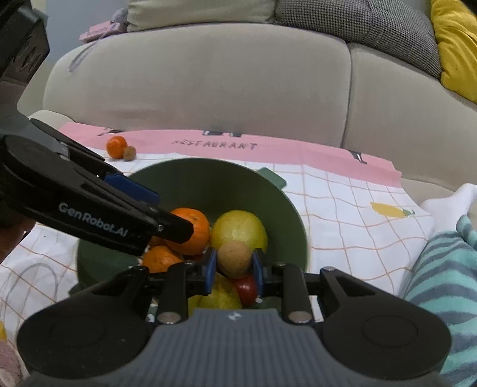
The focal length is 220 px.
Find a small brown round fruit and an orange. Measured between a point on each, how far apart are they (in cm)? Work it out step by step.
Small brown round fruit: pixel (233, 259), depth: about 13.6 cm
Orange: pixel (200, 232), depth: about 20.2 cm
Gap across the image: about 3.2 cm
Depth gap = 20.2 - 13.6 = 6.6 cm
Distance = sqrt(gap across the image^2 + depth gap^2) = sqrt(3.2^2 + 6.6^2) = 7.3 cm
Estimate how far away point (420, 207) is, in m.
0.32
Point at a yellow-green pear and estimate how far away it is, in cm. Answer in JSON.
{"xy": [238, 228], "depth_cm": 20.4}
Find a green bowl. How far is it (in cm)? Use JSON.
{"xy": [208, 179], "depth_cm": 25.1}
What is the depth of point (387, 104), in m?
0.40
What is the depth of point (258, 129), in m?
0.47
